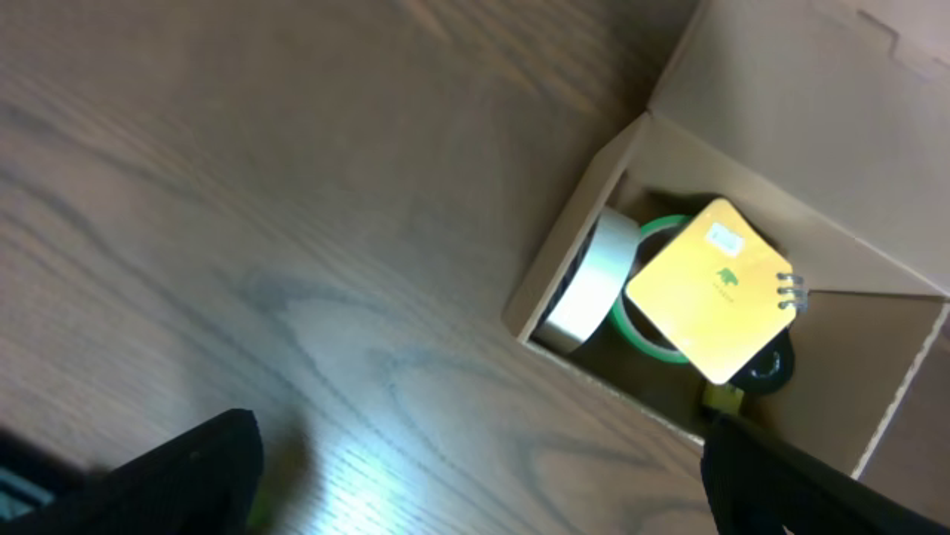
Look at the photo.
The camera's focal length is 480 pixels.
(1) Could you work out how far sideways the hand has to go to line up with the box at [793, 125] (inches)? Positive means right.
Solution: +6
(2) Could you work out how far sideways the hand has to go to line up with the green tape roll (inches)? Use signs: + is right.
Solution: +5
(3) In the wrist camera, up or down from the end effector centerline, how far is the box (inches)? Count down as positive.
Solution: -1
(4) Does the TCP fall short of the green tape roll after 4 inches along its heading? Write 1 for yes and 0 for no.
Solution: 1
(5) how far ahead of the gripper tips is the box along its axis
In inches, please.
Solution: 7
